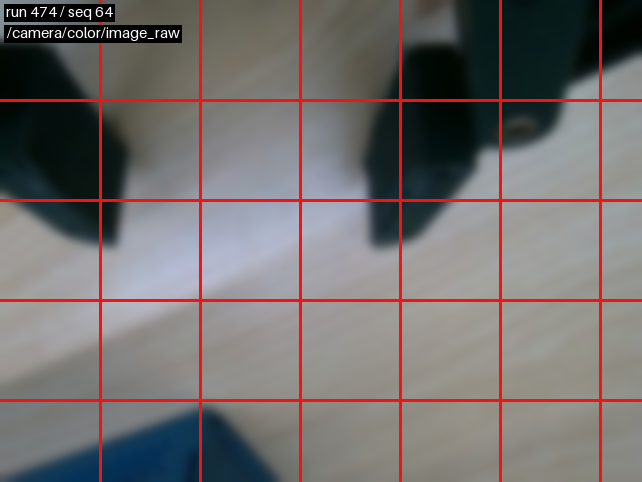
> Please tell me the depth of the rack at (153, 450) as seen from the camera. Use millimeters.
141
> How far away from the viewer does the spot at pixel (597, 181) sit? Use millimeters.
114
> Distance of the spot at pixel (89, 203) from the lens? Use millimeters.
75
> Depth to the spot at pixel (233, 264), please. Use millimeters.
120
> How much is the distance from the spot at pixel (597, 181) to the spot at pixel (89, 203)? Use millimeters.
118
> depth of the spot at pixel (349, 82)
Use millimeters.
98
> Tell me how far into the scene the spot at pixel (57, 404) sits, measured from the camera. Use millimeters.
145
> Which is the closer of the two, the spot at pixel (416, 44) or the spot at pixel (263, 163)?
spot at pixel (416, 44)
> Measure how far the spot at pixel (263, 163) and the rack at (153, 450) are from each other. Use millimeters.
104
